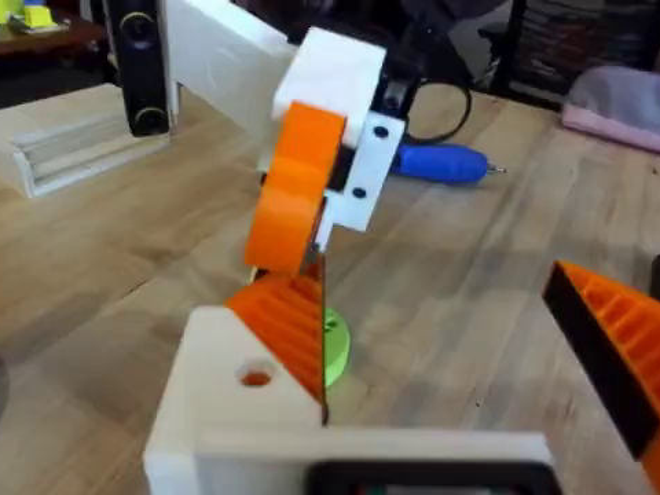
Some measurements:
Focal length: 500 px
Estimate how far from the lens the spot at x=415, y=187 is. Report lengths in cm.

About 61.7 centimeters.

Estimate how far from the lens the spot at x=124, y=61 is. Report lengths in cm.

About 30.2 centimeters.

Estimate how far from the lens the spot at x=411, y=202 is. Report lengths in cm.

About 58.8 centimeters.

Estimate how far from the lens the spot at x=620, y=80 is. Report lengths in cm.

About 79.5 centimeters.

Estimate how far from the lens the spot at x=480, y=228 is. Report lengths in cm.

About 55.4 centimeters.

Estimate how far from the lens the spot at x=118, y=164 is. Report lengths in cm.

About 59.8 centimeters.

